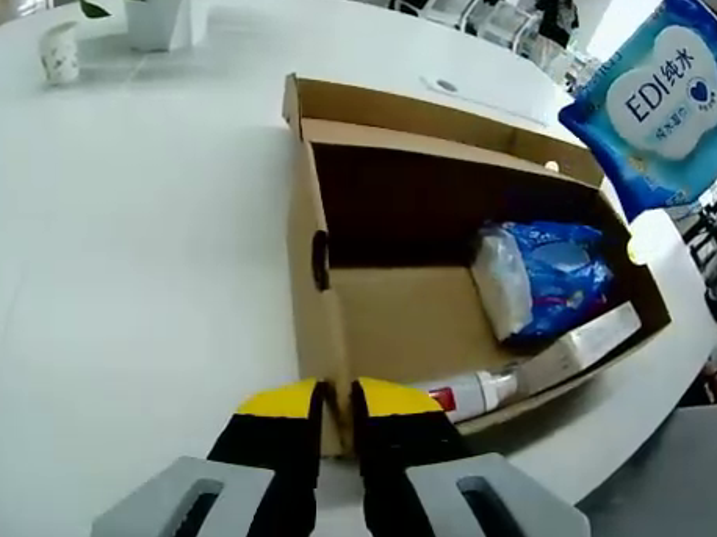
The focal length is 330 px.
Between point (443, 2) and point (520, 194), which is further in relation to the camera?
point (443, 2)

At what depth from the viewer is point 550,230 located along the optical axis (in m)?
0.241

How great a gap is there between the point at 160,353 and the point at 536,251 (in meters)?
0.267

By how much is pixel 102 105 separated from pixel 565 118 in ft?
1.524

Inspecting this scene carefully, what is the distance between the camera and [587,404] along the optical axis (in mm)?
228

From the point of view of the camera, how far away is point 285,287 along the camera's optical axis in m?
0.219

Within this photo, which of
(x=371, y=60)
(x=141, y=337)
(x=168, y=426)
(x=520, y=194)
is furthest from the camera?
(x=371, y=60)

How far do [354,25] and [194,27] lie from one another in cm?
37.8

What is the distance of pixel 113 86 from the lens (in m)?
0.287

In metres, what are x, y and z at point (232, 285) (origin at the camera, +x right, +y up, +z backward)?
(-0.083, -0.013, -0.209)

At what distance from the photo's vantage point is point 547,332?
22.0 cm

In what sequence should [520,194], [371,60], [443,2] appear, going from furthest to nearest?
[443,2], [371,60], [520,194]

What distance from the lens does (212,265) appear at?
21.1 centimetres

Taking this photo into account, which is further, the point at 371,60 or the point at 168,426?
the point at 371,60

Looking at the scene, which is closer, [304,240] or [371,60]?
[304,240]

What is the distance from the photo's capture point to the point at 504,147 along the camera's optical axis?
377 mm

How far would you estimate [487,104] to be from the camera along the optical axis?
508mm

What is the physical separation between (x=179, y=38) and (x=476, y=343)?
21.42 inches

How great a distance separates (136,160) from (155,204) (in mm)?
63

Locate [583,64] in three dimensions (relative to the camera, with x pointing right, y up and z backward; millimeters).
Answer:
(3136, 2626, -3076)

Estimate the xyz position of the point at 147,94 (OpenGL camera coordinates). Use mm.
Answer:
(-249, 200, -292)

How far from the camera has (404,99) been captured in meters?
0.312

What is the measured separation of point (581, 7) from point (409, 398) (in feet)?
20.934
